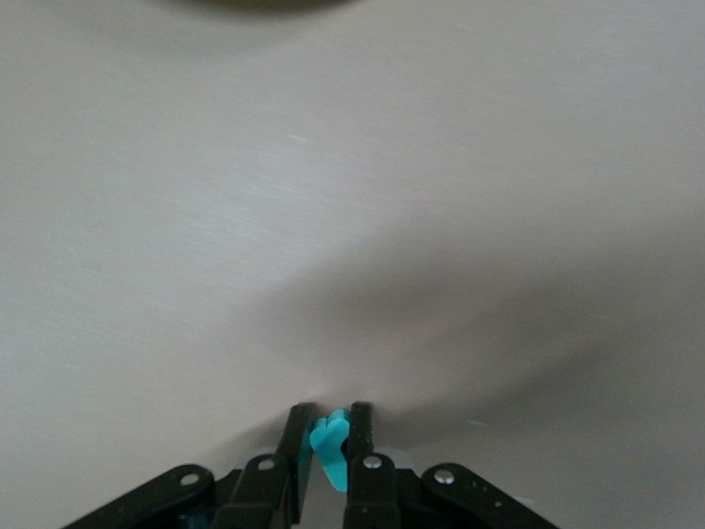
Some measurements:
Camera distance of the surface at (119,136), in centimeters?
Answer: approx. 15.5 cm
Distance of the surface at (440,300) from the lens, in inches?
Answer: approx. 6.0 in
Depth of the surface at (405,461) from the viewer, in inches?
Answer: approx. 6.1 in
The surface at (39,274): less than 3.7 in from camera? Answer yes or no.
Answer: no
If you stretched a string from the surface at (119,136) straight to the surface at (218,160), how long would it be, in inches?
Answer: approx. 1.5 in
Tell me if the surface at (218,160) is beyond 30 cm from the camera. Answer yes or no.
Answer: no
